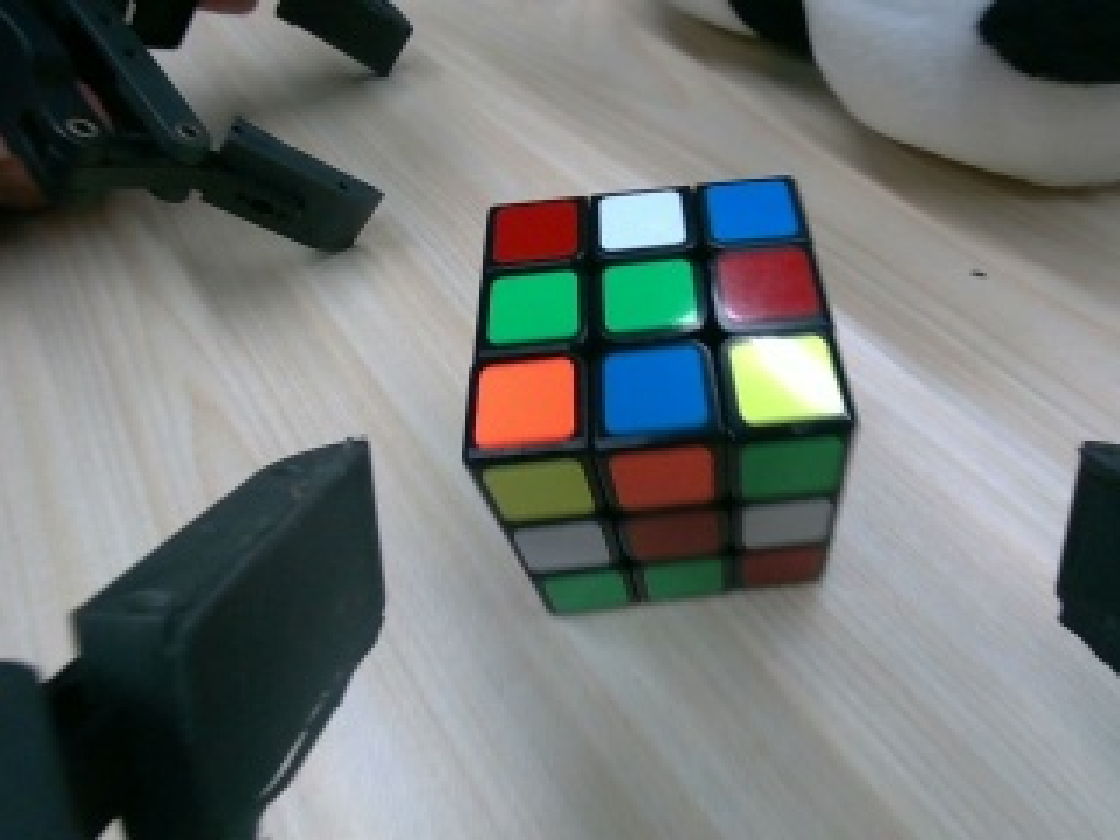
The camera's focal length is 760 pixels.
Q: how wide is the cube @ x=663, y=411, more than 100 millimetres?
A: no
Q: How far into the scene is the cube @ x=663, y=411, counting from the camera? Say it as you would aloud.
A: one hundred eight millimetres
